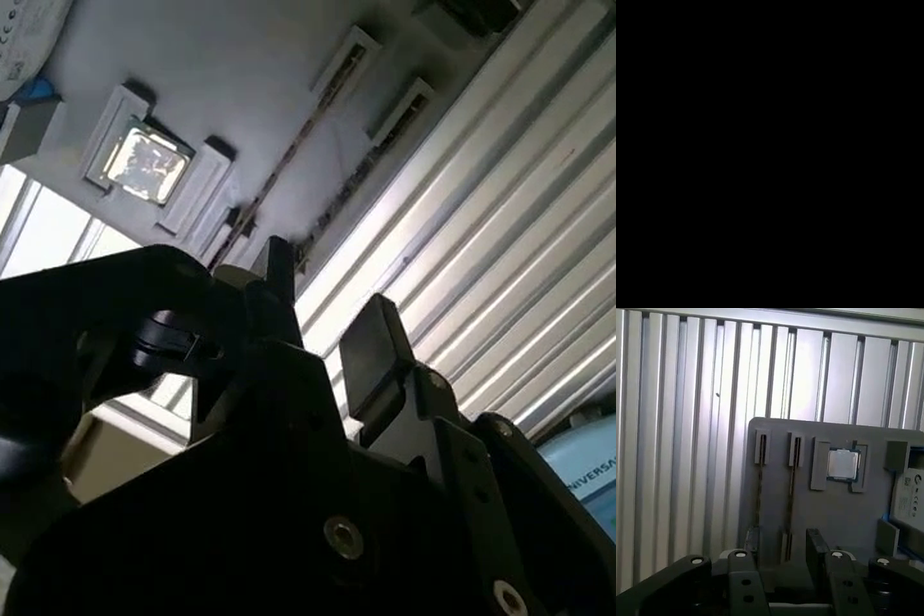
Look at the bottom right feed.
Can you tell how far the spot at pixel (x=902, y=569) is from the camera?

about 10.4 cm

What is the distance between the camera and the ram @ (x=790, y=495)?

about 29.2 cm

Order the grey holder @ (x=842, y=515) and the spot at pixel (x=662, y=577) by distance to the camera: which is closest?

the spot at pixel (x=662, y=577)

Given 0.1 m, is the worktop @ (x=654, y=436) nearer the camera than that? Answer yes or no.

no

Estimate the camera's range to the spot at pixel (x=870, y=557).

about 30.8 cm

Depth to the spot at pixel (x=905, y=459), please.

about 26.3 cm

